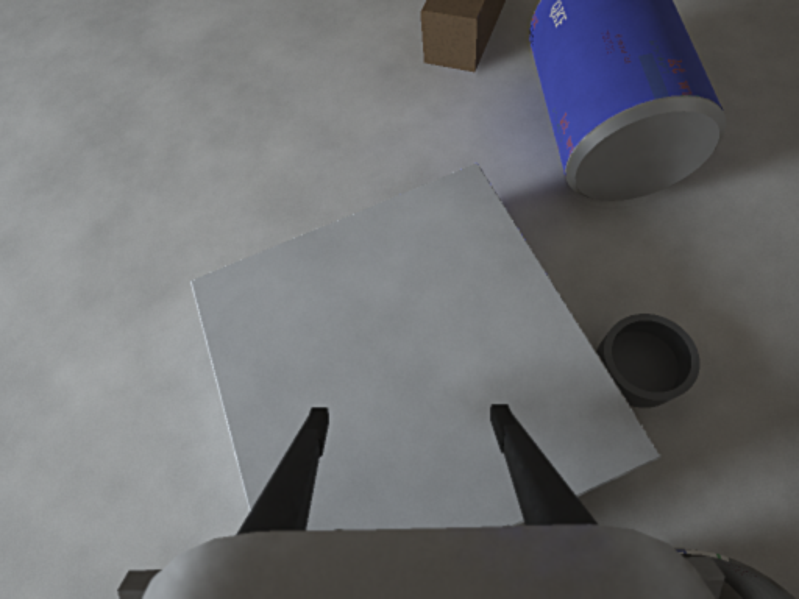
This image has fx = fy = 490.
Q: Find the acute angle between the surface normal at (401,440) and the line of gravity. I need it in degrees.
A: approx. 0 degrees
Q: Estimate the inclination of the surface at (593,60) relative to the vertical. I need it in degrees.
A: approx. 53 degrees
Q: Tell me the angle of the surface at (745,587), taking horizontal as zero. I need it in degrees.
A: approx. 87 degrees
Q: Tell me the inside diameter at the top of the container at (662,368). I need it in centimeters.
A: approx. 3.4 centimetres
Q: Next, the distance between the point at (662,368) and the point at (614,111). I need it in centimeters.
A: approx. 12.2 centimetres
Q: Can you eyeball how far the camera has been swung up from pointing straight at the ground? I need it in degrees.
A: approx. 25 degrees
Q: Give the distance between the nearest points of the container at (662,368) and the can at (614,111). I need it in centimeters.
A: approx. 7.3 centimetres
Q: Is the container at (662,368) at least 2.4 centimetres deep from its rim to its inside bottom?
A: no
